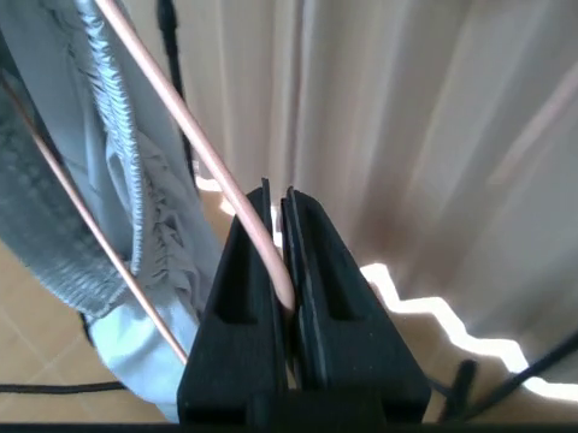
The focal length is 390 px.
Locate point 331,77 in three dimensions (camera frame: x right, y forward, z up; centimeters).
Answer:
(8.7, 80.9, 28.3)

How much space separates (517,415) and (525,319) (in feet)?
0.75

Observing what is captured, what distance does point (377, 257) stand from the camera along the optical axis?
1148mm

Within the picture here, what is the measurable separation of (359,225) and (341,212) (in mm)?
60

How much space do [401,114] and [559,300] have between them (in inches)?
22.69

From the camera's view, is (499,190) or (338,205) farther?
(338,205)

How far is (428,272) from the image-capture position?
3.549 ft

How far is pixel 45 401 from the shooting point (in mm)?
950

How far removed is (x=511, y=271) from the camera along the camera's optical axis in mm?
944

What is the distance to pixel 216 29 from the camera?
0.88 m

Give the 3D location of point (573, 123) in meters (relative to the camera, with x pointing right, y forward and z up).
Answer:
(0.453, 0.668, 0.149)

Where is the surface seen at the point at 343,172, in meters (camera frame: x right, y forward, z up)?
(0.135, 0.990, 0.108)

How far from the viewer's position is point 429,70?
0.71m

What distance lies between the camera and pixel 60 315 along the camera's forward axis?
1090 mm

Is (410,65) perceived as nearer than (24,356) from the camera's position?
Yes

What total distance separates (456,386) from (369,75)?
761mm

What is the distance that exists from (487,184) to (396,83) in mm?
274

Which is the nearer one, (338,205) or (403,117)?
(403,117)

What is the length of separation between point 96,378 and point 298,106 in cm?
87.0

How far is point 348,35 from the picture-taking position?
2.418ft

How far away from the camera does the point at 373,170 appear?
3.034 ft
